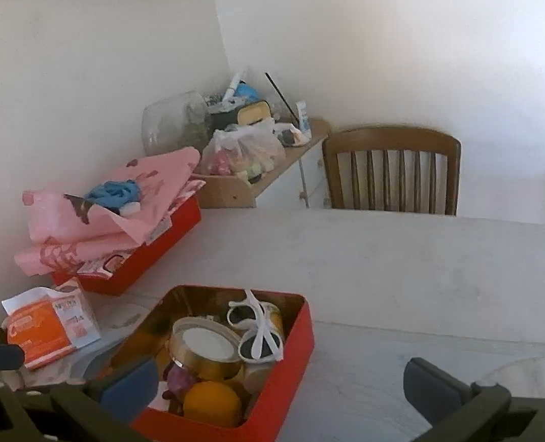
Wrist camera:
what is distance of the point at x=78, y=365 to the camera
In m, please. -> 0.443 metres.
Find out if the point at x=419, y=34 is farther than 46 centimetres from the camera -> Yes.
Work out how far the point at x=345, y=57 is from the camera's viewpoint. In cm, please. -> 115.3 centimetres.
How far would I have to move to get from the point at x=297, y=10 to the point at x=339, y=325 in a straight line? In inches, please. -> 43.1 inches.
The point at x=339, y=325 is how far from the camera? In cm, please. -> 43.4 centimetres.
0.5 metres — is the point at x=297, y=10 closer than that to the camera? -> No.
